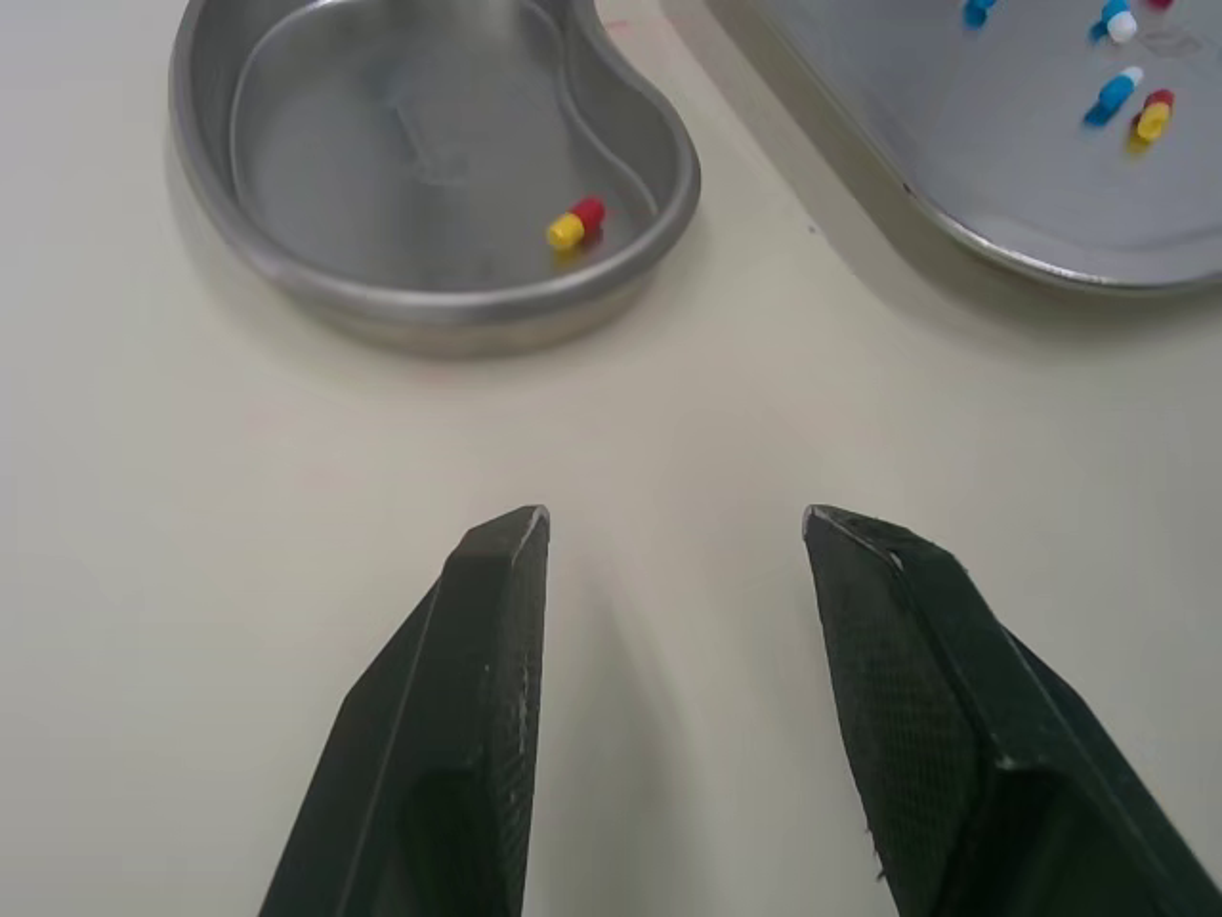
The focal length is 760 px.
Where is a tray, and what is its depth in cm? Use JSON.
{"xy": [388, 151], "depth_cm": 19.8}
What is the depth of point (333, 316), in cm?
15.7
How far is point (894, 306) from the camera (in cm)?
17.7
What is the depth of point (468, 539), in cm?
8.4
